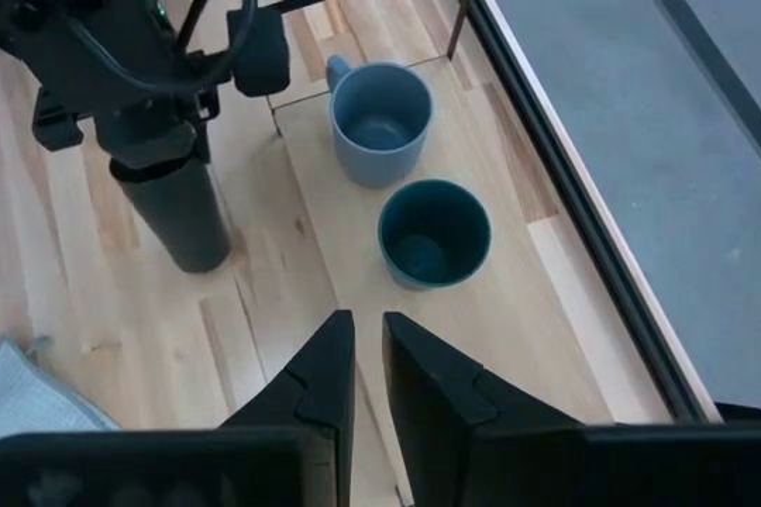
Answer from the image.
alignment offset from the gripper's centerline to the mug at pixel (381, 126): 4 centimetres to the right, 1 centimetre up
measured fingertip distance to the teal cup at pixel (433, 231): 33 centimetres
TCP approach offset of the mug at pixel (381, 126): 39 centimetres
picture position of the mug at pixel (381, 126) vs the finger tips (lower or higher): higher
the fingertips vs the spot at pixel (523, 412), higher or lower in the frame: higher
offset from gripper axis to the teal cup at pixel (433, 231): 8 centimetres to the right and 8 centimetres down
